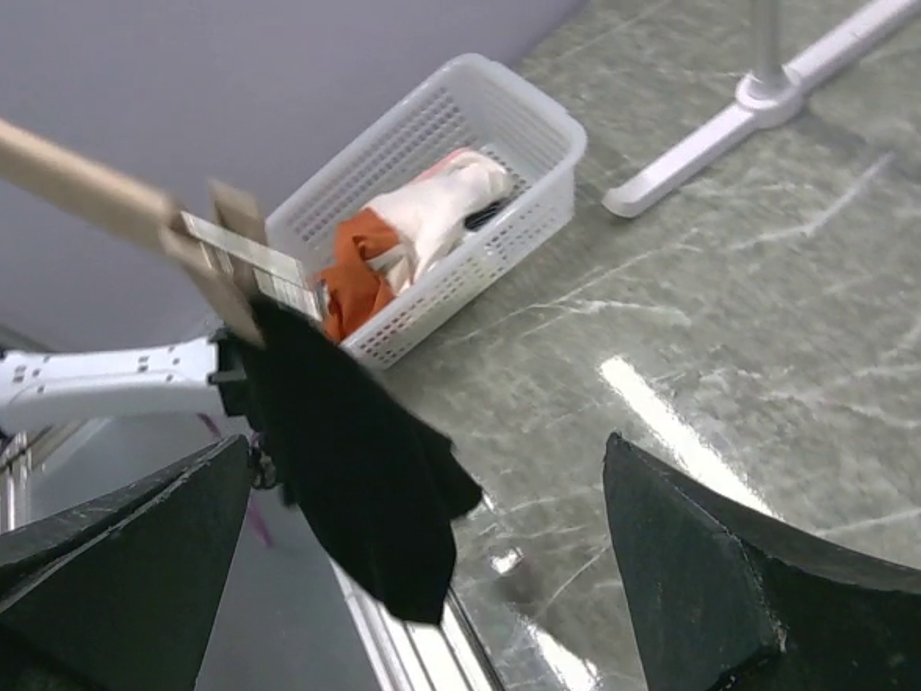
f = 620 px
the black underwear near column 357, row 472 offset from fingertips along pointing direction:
5.0 centimetres
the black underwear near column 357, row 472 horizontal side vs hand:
left
